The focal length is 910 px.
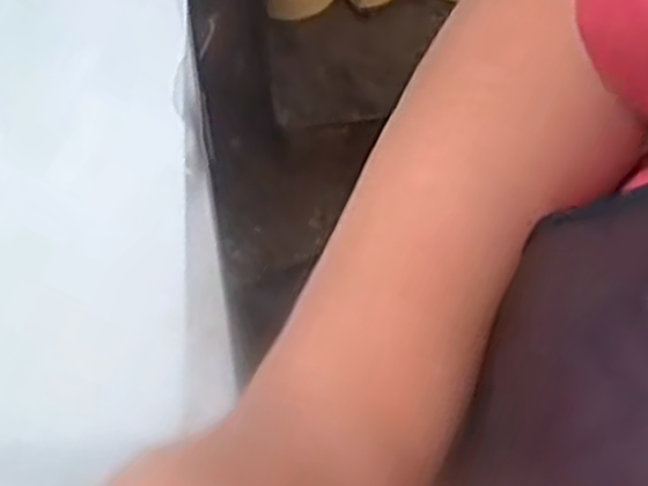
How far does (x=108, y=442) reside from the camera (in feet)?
1.341

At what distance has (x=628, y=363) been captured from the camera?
23.5 cm

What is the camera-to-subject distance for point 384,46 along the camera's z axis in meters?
1.073

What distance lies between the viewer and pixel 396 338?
11.41 inches

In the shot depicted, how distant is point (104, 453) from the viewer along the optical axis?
406 mm

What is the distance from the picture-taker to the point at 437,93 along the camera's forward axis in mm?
315

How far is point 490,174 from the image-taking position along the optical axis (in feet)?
1.015

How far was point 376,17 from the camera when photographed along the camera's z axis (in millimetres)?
1083

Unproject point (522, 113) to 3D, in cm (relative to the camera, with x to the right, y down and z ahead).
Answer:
(6.4, -4.3, 31.1)

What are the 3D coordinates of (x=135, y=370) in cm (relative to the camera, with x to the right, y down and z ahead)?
(-9.2, 6.1, 42.9)

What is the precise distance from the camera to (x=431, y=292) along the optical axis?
299 mm
